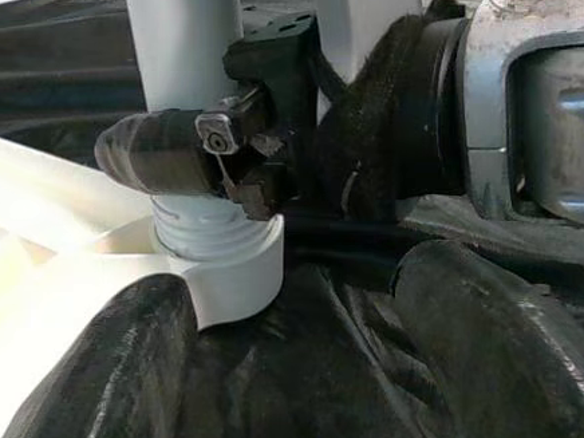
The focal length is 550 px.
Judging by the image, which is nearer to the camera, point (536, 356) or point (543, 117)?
point (536, 356)

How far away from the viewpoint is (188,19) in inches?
6.60

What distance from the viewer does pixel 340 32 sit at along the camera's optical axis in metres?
0.124

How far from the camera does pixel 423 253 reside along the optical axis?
0.100 m

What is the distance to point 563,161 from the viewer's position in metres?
0.112

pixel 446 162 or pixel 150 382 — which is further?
pixel 446 162

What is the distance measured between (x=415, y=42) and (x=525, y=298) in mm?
73

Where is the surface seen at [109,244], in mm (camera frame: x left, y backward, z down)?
(73, -215, 10)

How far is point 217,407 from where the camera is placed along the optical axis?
188 millimetres

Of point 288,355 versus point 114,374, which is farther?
point 288,355

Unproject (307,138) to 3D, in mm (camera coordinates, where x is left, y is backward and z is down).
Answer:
(-4, -138, -20)

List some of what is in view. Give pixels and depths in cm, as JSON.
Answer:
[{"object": "corner socket", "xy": [225, 281], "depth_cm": 20.9}]

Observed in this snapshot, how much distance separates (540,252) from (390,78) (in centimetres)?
15.1

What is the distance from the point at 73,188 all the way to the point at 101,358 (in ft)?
0.641

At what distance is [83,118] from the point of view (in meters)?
0.361

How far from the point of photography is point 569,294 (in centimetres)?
22.7

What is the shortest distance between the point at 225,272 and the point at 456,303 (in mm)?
133

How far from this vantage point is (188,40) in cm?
17.0
